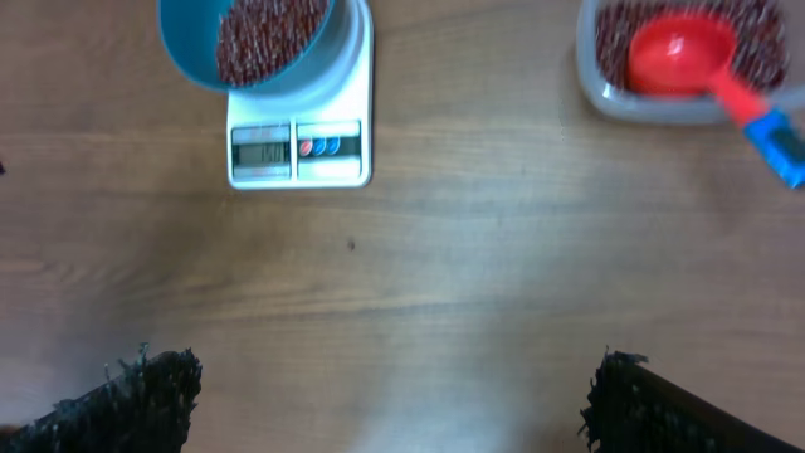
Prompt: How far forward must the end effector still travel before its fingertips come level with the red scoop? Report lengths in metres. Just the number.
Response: 0.264

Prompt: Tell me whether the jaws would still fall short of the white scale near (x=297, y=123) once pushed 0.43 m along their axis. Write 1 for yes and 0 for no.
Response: 0

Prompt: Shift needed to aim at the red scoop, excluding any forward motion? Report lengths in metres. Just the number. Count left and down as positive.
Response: -0.214, -0.069

